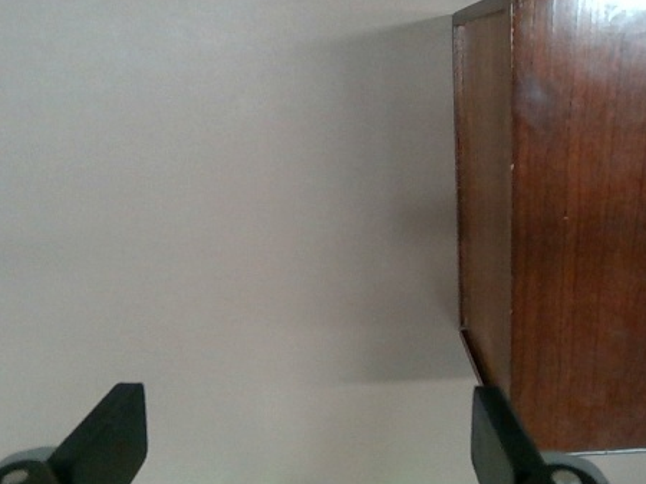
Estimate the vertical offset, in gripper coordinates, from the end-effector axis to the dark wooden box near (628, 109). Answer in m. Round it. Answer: 0.11 up
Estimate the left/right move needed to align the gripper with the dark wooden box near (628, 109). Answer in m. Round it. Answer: 0.20 to the right
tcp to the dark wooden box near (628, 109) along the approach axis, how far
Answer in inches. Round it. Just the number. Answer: 8
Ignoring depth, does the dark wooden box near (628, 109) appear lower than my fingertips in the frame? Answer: no
